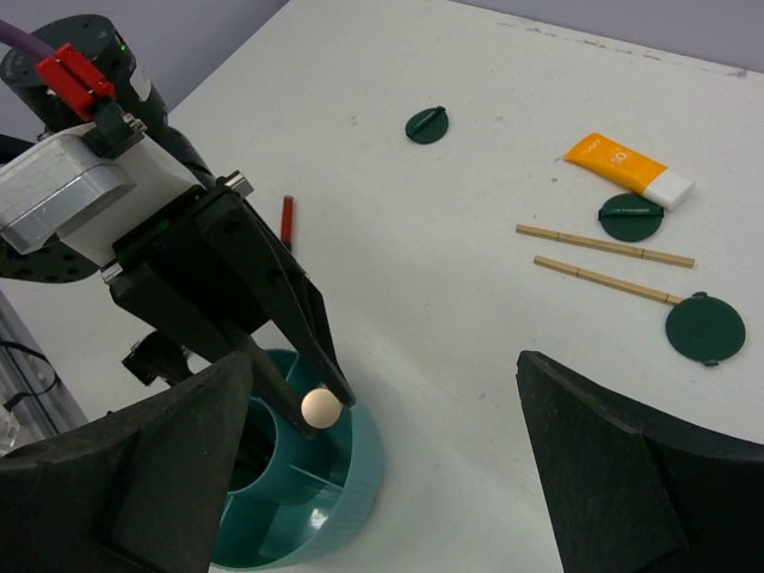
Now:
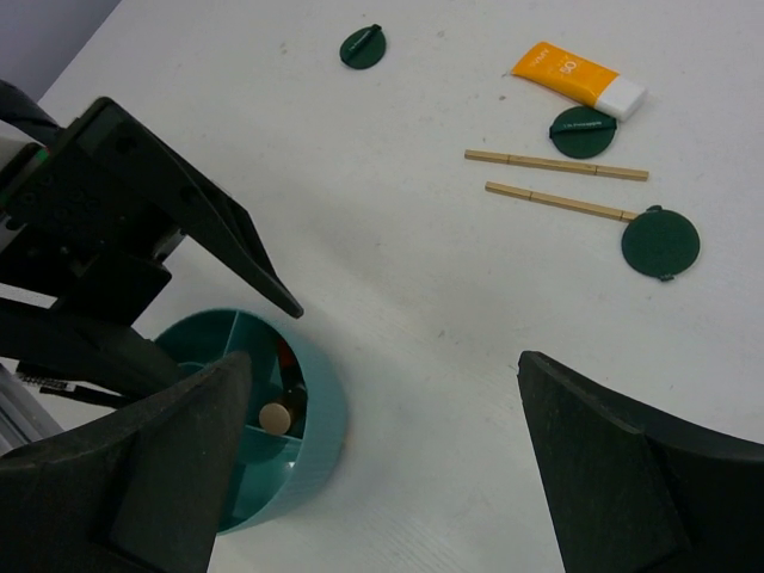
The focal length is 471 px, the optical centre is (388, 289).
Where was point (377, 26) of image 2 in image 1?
[442, 108]
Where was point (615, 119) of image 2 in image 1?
[662, 208]
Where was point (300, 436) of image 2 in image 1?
[340, 484]
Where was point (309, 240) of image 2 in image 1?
[362, 295]
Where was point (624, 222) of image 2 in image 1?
[669, 305]
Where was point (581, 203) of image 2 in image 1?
[627, 283]
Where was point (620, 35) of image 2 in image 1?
[669, 132]
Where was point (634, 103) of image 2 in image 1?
[681, 195]
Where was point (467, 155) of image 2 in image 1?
[518, 229]
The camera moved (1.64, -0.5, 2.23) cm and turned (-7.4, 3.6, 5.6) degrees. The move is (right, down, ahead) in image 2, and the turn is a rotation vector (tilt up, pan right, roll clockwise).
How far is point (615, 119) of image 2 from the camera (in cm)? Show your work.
In image 1: (662, 208)
Lens distortion: small
Corrected for the turn = (662, 208) rotated by (7.4, -3.6, -5.6) degrees = (620, 122)
Disparity in x = 620 - 615 = 5 px, too small to triangulate
Depth by eye ≈ 39.3 cm
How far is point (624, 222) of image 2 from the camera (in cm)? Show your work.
In image 1: (669, 305)
Lens distortion: small
Corrected for the turn = (669, 305) rotated by (7.4, -3.6, -5.6) degrees = (629, 219)
Disparity in x = 629 - 624 = 5 px, too small to triangulate
Depth by eye ≈ 37.3 cm
